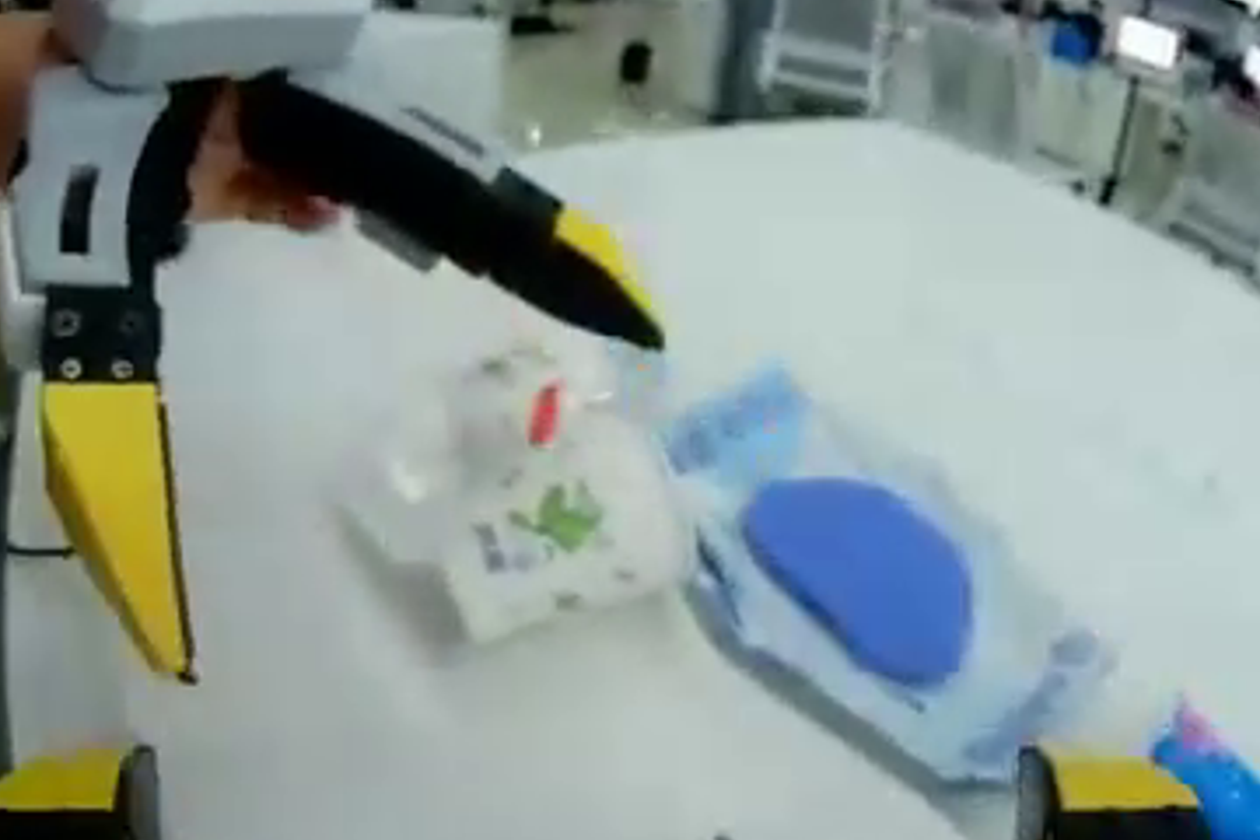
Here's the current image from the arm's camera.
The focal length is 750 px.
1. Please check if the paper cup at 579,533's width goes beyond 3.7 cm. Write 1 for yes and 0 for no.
1
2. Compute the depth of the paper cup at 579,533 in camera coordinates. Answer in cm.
around 24.2 cm
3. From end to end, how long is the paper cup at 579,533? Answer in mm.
around 81 mm
